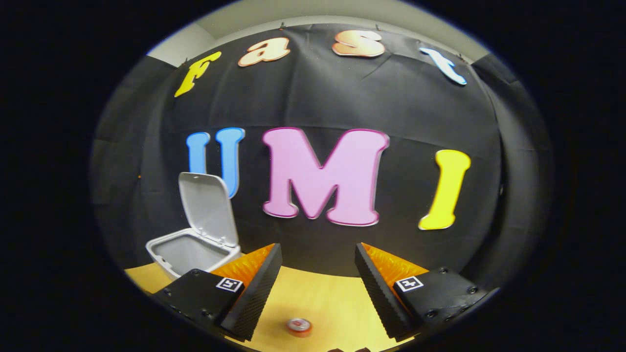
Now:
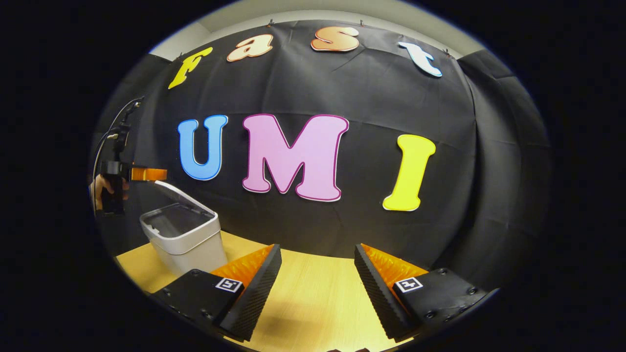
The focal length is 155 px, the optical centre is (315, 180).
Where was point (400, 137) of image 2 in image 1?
[438, 152]
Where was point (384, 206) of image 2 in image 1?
[420, 226]
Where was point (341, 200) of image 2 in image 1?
[377, 224]
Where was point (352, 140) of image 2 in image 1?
[390, 157]
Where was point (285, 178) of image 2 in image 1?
[315, 202]
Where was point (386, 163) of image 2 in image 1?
[424, 181]
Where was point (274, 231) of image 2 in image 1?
[301, 257]
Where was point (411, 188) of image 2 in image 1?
[447, 205]
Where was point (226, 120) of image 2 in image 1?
[243, 134]
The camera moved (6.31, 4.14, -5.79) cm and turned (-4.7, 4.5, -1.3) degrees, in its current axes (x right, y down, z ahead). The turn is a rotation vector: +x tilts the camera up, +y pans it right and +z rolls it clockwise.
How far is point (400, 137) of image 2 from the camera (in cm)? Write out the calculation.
Match in image 1: (438, 152)
Lens distortion: too large to triangulate
Depth: about 41.8 cm
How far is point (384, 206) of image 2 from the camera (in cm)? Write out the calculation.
Match in image 1: (420, 226)
Lens distortion: too large to triangulate
Depth: about 49.0 cm
